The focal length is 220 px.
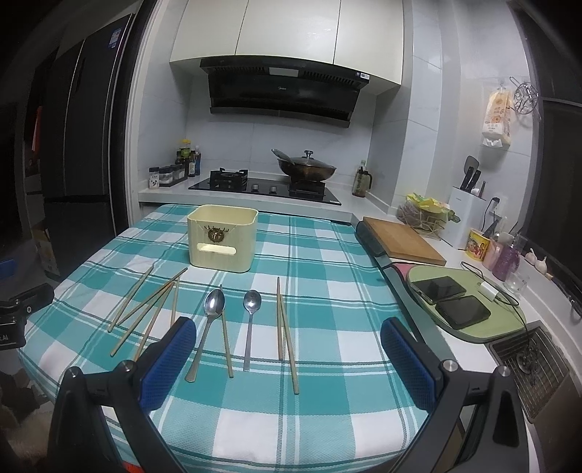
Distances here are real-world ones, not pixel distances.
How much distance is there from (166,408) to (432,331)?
0.457 metres

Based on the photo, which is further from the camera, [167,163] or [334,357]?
[167,163]

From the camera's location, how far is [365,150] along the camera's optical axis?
135.0cm

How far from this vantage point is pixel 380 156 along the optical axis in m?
1.157

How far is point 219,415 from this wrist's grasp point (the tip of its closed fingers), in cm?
21.7

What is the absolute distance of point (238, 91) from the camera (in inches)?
40.84

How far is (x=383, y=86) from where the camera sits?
3.075 feet

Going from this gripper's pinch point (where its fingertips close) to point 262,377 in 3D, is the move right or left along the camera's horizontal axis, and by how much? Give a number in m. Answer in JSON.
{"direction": "left", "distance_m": 0.037}

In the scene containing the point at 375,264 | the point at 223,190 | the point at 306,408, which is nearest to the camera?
the point at 306,408

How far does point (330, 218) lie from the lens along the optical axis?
0.960 metres

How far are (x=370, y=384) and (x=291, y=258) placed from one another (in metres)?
0.405

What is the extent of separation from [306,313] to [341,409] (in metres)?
0.214

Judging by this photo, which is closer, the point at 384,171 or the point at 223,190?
the point at 223,190

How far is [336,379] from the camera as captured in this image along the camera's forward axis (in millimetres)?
299

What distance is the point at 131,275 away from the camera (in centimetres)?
44.5

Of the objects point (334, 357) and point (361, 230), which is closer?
point (334, 357)

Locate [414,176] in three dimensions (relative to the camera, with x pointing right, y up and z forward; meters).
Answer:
(0.641, 0.380, 0.947)

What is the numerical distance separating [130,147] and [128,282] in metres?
0.707

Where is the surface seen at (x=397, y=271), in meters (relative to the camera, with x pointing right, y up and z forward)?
(0.273, -0.050, 0.508)

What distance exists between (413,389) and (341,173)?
151.5 cm

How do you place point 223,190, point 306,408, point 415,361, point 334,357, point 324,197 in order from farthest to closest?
1. point 324,197
2. point 223,190
3. point 334,357
4. point 306,408
5. point 415,361

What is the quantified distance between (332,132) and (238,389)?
1471mm

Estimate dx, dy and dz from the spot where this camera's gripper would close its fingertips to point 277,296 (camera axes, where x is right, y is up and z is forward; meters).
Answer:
(-0.022, -0.059, 0.342)

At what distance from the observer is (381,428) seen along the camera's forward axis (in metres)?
0.217

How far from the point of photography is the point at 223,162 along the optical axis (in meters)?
1.392

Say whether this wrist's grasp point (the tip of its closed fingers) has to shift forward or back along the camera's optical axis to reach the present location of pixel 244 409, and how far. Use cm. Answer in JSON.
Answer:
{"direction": "forward", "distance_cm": 10.8}

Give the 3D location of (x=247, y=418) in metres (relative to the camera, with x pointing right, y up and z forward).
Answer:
(-0.052, -0.215, 0.227)
